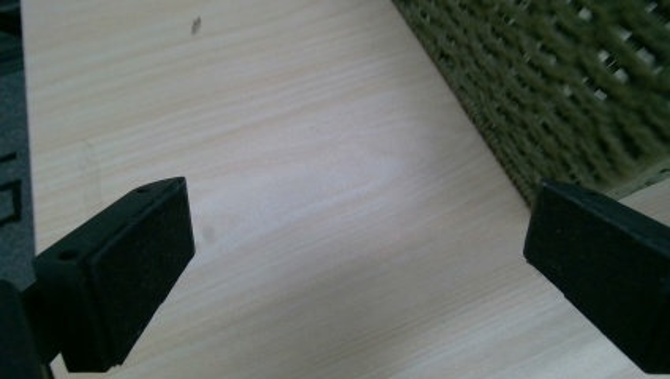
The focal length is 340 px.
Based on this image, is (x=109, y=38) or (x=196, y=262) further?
(x=109, y=38)

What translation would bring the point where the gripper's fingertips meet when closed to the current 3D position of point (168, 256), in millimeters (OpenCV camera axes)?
(-49, 14, -31)

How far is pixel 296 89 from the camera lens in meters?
0.211

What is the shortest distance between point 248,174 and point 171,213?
0.108 m

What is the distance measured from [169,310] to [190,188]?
0.063m

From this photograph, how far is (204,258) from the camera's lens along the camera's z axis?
170 mm

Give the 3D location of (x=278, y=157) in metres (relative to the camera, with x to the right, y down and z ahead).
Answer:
(-0.032, -0.018, 0.192)

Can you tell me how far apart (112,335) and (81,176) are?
16.5 centimetres

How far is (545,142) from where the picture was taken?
0.153 metres

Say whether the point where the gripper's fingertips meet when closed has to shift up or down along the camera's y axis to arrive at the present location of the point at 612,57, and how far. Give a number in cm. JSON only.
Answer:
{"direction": "up", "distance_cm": 4.6}

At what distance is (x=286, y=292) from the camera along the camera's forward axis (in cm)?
16.4

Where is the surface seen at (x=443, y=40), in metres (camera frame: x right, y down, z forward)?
(0.063, -0.087, 0.199)

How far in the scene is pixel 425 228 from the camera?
176 mm

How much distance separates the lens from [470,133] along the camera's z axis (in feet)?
0.648

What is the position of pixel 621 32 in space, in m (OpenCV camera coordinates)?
(0.091, -0.050, 0.108)

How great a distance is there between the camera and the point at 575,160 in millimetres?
141

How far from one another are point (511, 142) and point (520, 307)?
80mm

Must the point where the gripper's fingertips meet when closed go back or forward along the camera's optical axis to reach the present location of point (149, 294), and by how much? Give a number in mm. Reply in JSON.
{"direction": "back", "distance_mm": 38}

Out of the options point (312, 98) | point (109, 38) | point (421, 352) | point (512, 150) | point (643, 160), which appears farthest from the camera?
point (109, 38)

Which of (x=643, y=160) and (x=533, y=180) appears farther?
(x=533, y=180)

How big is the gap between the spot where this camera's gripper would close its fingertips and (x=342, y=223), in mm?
68

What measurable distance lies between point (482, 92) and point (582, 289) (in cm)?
13.1

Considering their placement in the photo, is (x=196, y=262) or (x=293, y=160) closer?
(x=196, y=262)

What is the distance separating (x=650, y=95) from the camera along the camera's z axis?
107 millimetres

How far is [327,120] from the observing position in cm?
20.2

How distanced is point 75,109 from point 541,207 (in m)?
0.248

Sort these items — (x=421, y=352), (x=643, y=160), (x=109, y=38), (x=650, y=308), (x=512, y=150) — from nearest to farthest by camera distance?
1. (x=650, y=308)
2. (x=643, y=160)
3. (x=421, y=352)
4. (x=512, y=150)
5. (x=109, y=38)
